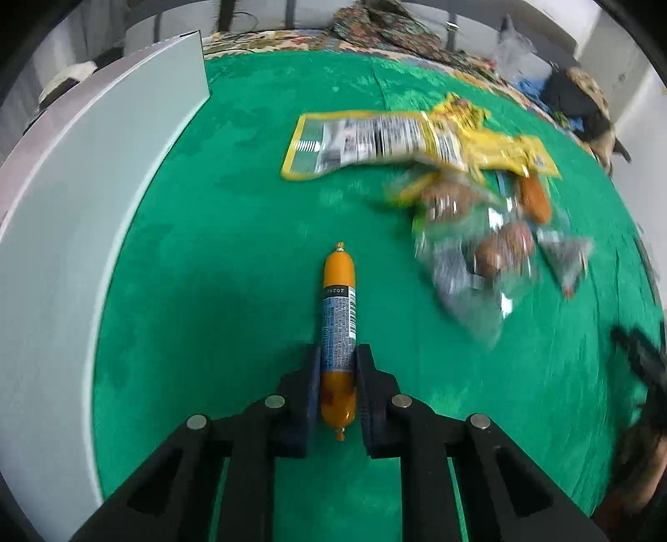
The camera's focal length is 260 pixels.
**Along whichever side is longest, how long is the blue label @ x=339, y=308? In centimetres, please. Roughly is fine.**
4

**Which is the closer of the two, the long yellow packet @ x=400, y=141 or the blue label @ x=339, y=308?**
blue label

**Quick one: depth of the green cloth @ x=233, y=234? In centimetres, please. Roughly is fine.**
15

